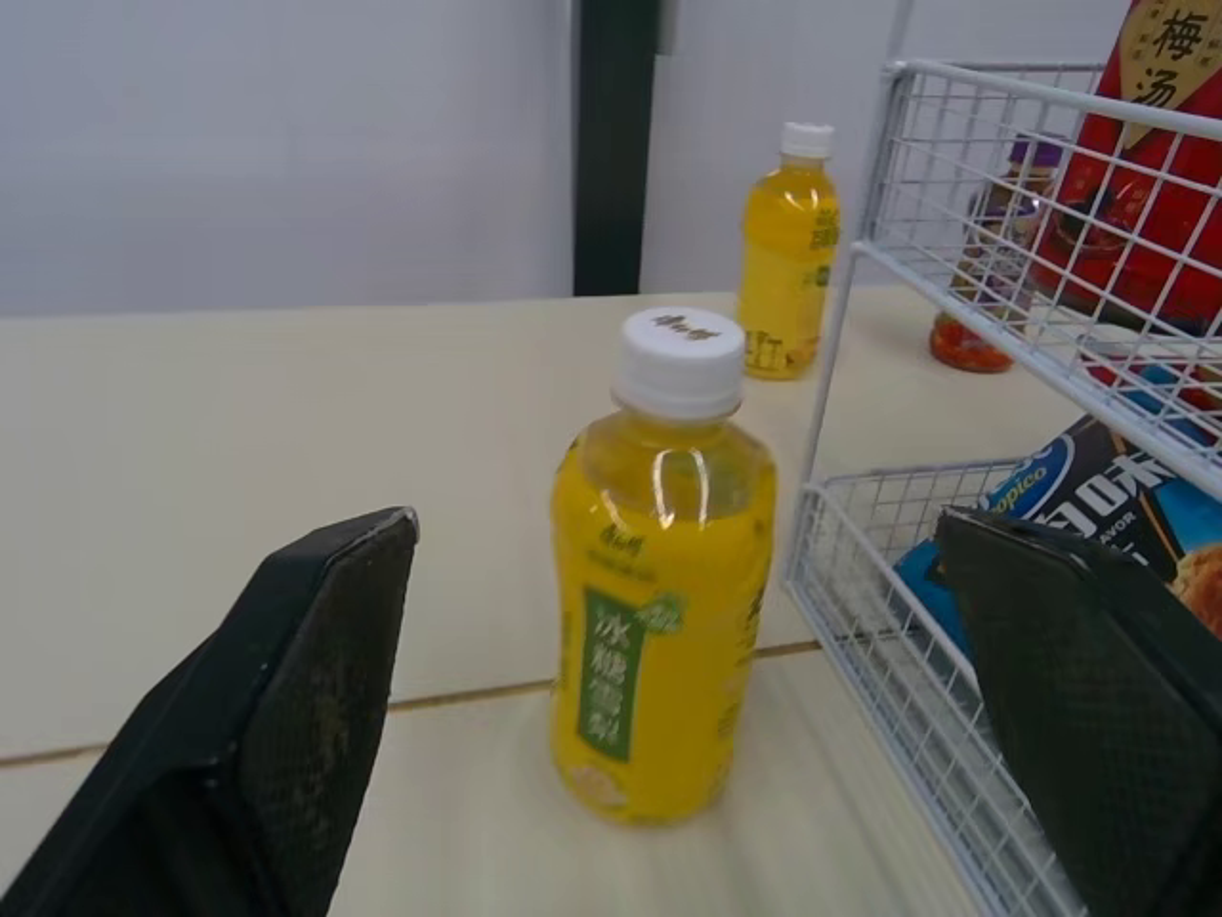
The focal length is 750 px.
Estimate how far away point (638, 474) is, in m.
0.177
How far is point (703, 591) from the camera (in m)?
0.178
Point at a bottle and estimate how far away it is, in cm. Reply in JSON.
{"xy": [659, 572], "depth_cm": 17.5}
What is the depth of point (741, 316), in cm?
49.1
